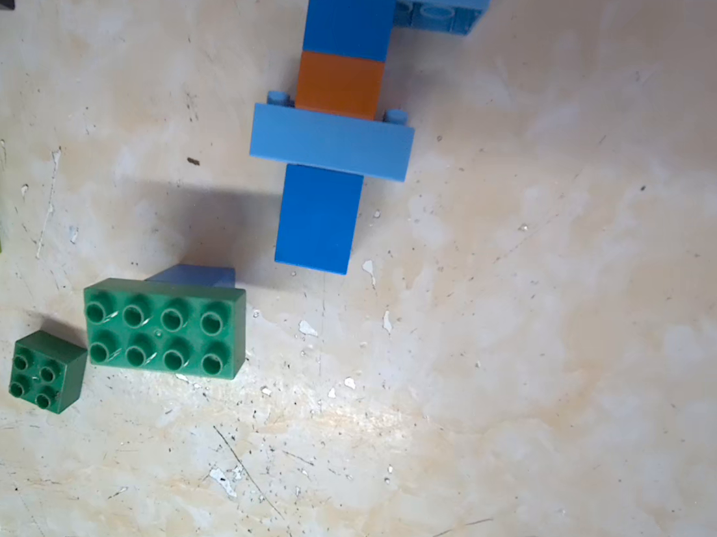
**Question:** width of the blue brick located at 320,193?
**Answer:** 3.1cm.

